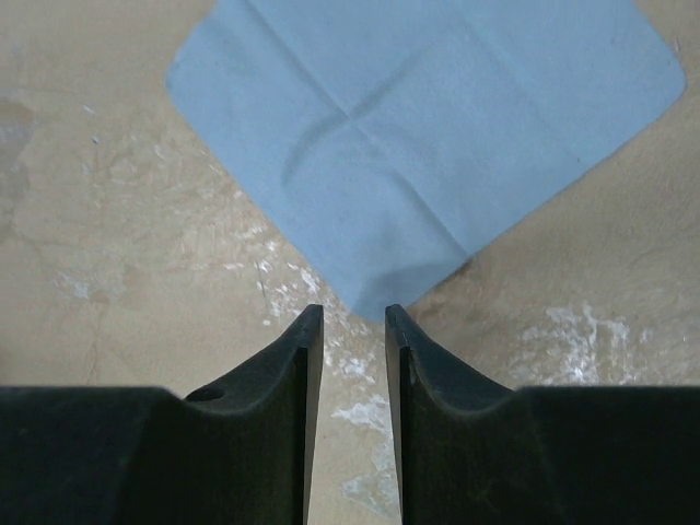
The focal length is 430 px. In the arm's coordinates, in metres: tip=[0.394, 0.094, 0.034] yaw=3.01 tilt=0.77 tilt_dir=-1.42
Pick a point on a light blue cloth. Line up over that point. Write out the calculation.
Light blue cloth: at (395, 130)
Spot straight below the gripper: (369, 300)
Offset right in the picture ≈ 0.011 m
Offset up in the picture ≈ 0.064 m
Picture right, in the arm's axes = (cos(yaw), sin(yaw)) = (cos(3.01), sin(3.01)) = (-0.991, 0.131)
Picture up, in the arm's axes = (-sin(yaw), cos(yaw)) = (-0.131, -0.991)
Move = offset right · picture right + offset up · picture up = 0.011 · (-0.991, 0.131) + 0.064 · (-0.131, -0.991) = (-0.019, -0.062) m
Goal = tip + move = (0.394, 0.094) + (-0.019, -0.062) = (0.375, 0.032) m
Length of the move = √((-0.019)² + (-0.062)²) = 0.065 m
Lined up before moving (within 0.02 m)? 0.065 ≥ 0.02, so no
